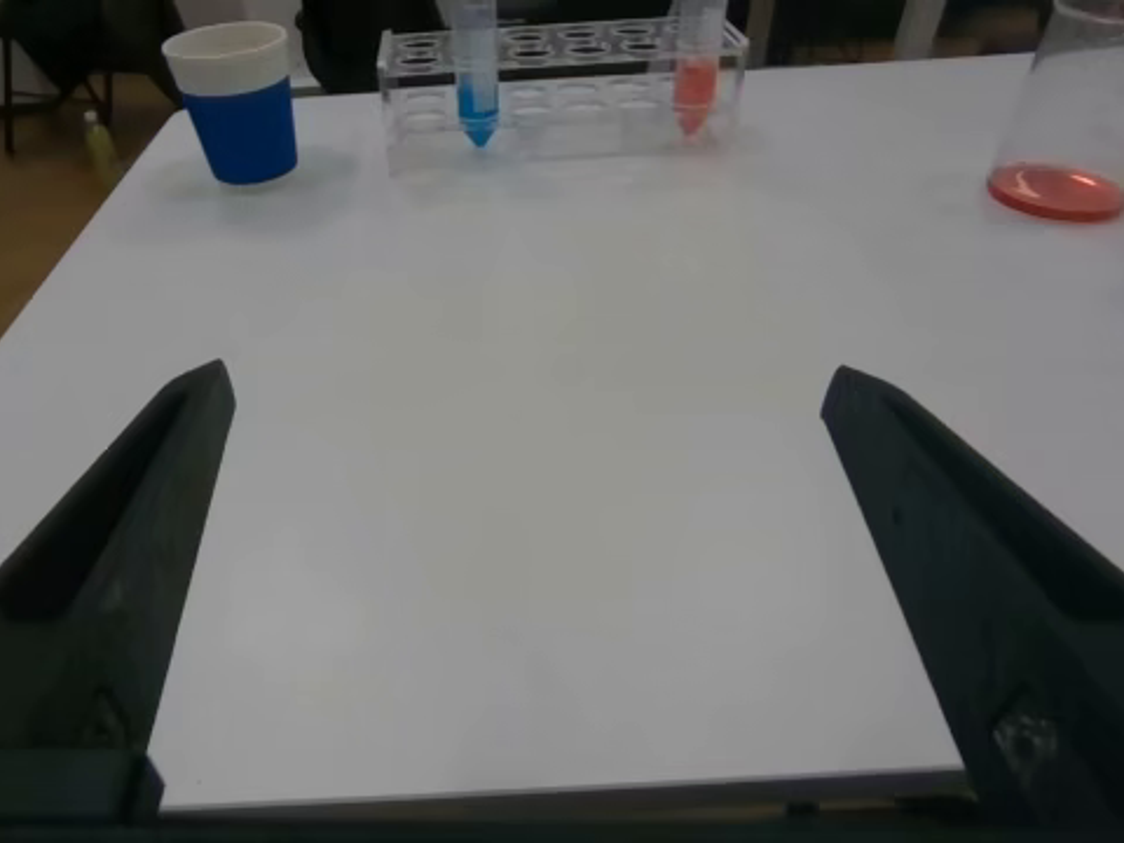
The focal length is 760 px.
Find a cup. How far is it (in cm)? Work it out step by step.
Pixel: (230, 57)
Opposite edges: (186, 107), (291, 99)
Size in the image = √((291 - 186)² + (107 - 99)²) = 105 px
Real size ≈ 6.5 cm
Depth = focal length · real size / size in the image = 760 · 6.5 / 105 = 47.0 cm
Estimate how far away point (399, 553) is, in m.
0.28
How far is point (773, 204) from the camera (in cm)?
46.1
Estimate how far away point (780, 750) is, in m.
0.22
